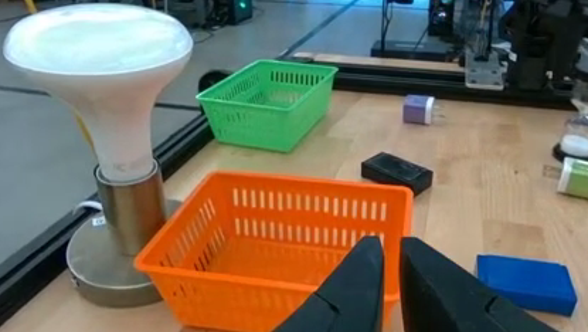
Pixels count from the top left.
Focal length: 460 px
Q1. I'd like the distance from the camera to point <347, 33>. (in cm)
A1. 342.4 centimetres

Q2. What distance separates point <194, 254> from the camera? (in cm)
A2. 31.6 centimetres

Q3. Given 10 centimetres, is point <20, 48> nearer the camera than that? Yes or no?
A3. No

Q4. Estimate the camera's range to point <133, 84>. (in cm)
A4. 24.7 centimetres

